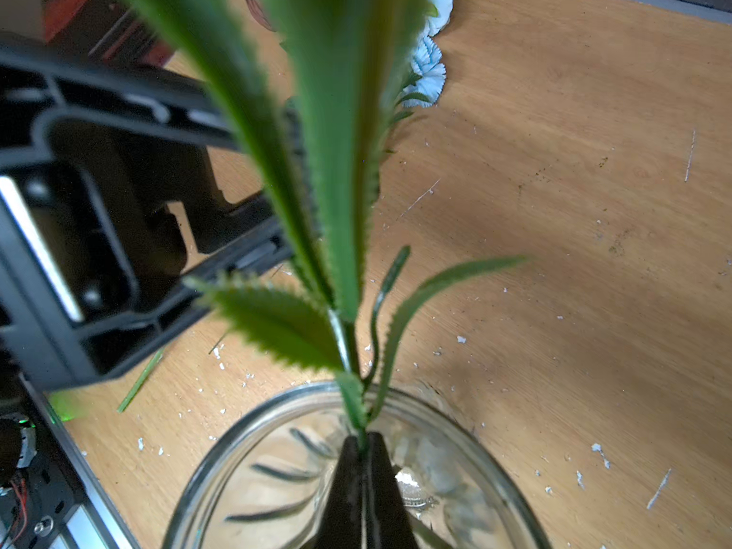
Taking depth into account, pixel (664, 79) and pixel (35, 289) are 476 mm apart.
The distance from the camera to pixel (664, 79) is 320 mm.
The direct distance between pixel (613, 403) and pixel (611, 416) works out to 9 mm.
